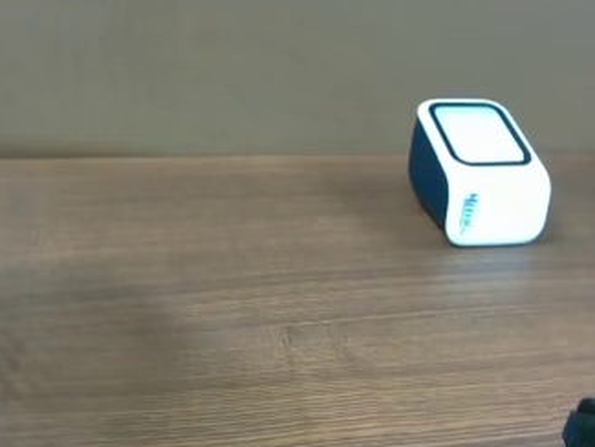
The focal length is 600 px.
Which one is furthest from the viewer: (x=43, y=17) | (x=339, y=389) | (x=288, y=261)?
(x=43, y=17)

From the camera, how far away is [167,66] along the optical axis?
0.571 metres

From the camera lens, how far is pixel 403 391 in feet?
1.141

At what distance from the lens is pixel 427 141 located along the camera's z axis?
1.676ft

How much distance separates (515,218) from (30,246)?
385 mm

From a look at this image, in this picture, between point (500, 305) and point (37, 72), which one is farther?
point (37, 72)

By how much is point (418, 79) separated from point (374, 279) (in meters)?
0.271

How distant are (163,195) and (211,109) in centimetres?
11.5

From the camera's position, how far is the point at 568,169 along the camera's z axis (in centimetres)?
66.0

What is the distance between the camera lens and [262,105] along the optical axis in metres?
0.609

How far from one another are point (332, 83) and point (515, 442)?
1.300 ft

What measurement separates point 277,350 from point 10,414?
155 millimetres

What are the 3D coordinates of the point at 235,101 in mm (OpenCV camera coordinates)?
(-64, -123, 601)

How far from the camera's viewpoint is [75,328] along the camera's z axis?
1.215ft

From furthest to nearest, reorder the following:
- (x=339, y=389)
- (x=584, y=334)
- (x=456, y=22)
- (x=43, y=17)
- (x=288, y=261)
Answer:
(x=456, y=22) → (x=43, y=17) → (x=288, y=261) → (x=584, y=334) → (x=339, y=389)

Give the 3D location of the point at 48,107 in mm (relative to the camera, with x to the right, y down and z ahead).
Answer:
(-245, -114, 569)

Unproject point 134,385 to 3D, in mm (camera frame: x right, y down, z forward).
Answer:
(-93, 92, 333)

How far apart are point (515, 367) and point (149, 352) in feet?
0.738

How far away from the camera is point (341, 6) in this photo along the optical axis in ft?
1.876

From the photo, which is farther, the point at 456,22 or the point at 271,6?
the point at 456,22

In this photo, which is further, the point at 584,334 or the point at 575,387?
the point at 584,334

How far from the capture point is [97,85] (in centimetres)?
56.7

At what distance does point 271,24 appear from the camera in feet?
1.866
